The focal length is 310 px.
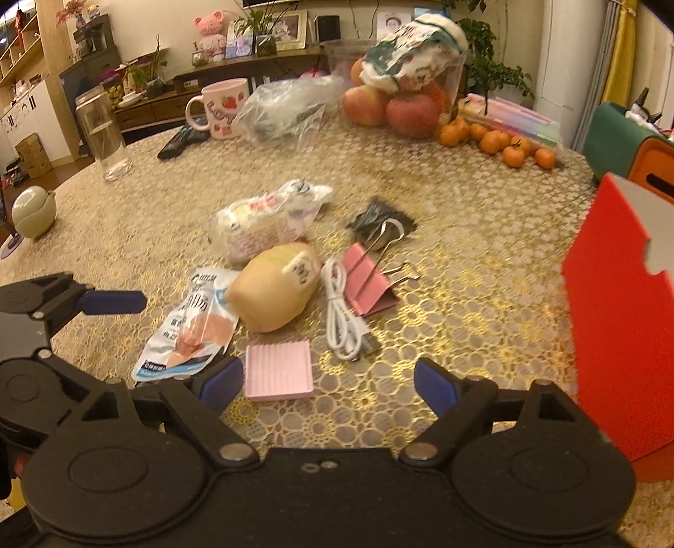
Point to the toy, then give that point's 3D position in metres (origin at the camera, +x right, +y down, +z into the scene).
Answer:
(274, 291), at (-0.034, 0.002, 0.188)

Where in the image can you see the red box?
(624,321)

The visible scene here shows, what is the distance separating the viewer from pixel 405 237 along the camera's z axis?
10.83 inches

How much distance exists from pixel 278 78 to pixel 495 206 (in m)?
1.746

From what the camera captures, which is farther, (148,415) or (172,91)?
(172,91)

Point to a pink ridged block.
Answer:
(278, 371)

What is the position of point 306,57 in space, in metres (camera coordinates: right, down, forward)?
(-0.121, -1.165, 1.267)

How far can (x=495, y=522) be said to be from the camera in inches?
1.36

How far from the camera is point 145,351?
0.641ft

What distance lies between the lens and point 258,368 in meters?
0.192

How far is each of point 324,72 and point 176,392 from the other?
5.740 feet

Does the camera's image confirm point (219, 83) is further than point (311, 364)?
Yes

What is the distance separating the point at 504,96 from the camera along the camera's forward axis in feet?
3.775

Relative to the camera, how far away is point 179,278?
0.260 meters

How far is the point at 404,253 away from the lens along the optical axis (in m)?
0.263

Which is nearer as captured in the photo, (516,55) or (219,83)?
(219,83)

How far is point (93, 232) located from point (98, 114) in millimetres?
224

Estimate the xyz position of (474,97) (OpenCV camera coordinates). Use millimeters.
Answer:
(258, -343, 444)

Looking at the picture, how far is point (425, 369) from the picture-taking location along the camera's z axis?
0.386ft

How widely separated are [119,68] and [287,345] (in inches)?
103.30

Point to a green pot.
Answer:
[34, 211]

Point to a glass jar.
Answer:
[103,131]
